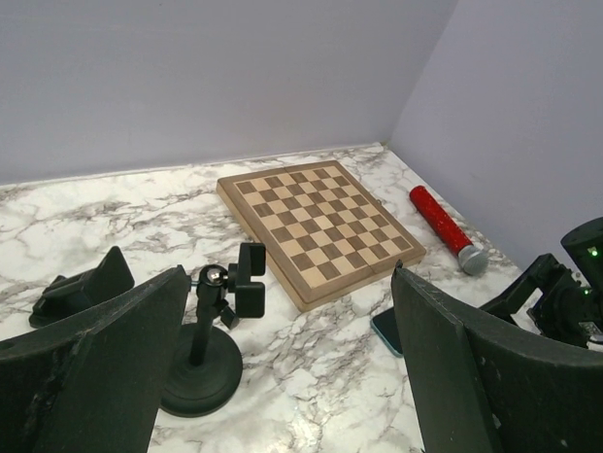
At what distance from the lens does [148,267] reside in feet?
1.76

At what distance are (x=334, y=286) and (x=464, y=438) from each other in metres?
0.50

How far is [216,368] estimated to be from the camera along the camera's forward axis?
1.453 feet

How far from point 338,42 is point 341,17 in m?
0.05

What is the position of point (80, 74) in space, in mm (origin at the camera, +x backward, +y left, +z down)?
(-529, 309, -212)

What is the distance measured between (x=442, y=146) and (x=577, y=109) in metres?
0.29

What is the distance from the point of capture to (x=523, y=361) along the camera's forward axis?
2.43 inches

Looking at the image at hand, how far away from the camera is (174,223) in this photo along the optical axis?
0.61 metres

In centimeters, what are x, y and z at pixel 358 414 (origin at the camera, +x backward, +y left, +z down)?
(-46.9, -7.1, 23.4)

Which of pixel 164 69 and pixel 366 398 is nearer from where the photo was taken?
pixel 366 398

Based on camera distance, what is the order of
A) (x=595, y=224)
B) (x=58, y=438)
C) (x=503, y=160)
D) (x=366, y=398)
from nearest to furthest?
(x=58, y=438) → (x=595, y=224) → (x=366, y=398) → (x=503, y=160)

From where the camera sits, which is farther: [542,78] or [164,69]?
[542,78]

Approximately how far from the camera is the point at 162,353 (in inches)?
4.94

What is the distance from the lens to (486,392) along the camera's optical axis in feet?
0.24

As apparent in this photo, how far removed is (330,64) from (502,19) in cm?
36.0

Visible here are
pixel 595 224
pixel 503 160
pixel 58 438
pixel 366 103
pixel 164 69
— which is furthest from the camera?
pixel 366 103

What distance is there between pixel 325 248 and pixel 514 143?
0.48 m

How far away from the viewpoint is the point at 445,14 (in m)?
0.83

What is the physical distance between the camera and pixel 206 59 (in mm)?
613

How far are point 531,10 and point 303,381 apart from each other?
0.79m

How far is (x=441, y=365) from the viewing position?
3.81 inches

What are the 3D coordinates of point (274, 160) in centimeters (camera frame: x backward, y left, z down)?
(-82.9, 5.9, -14.2)

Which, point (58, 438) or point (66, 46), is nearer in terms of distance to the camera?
point (58, 438)
